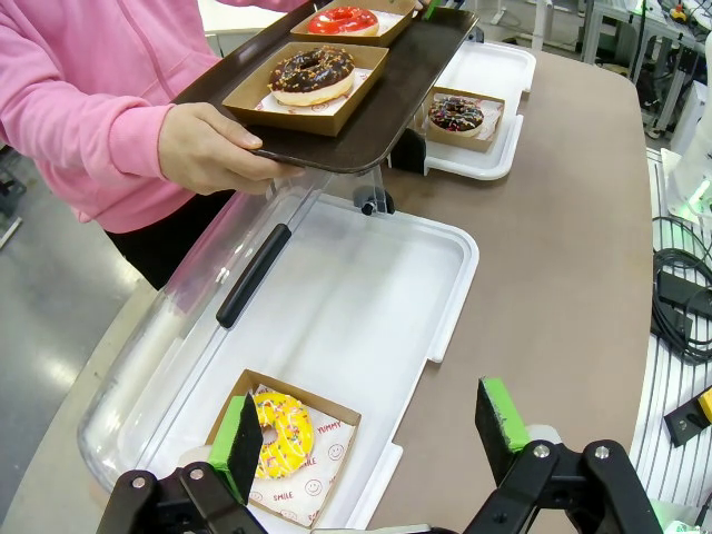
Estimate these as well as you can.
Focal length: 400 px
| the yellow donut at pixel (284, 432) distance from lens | 15.1 in |
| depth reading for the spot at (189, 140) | 12.9 in |
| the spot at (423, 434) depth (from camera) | 15.7 in |
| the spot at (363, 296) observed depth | 19.5 in |
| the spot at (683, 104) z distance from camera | 65.0 in |
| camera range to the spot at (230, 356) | 18.6 in |
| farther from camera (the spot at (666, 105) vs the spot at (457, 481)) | the spot at (666, 105) |
